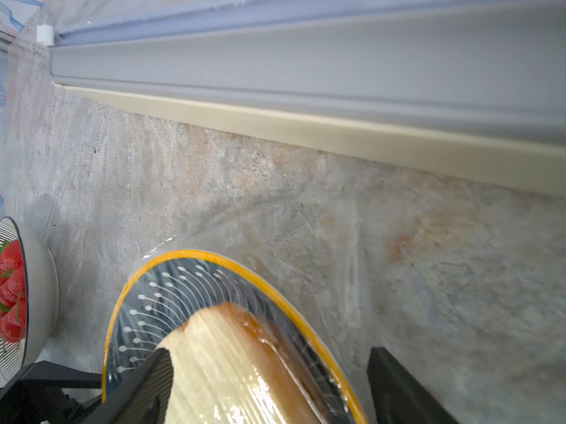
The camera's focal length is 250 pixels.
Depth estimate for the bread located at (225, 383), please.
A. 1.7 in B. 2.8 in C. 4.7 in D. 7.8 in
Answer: C
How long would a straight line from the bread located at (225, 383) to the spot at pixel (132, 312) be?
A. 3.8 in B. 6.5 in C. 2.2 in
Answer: A
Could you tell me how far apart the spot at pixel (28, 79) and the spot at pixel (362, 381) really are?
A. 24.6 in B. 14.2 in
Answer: A
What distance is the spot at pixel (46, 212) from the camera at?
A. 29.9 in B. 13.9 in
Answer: B
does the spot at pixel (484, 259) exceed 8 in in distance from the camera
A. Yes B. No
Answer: B
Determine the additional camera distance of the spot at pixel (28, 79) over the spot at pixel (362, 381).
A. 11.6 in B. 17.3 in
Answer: A
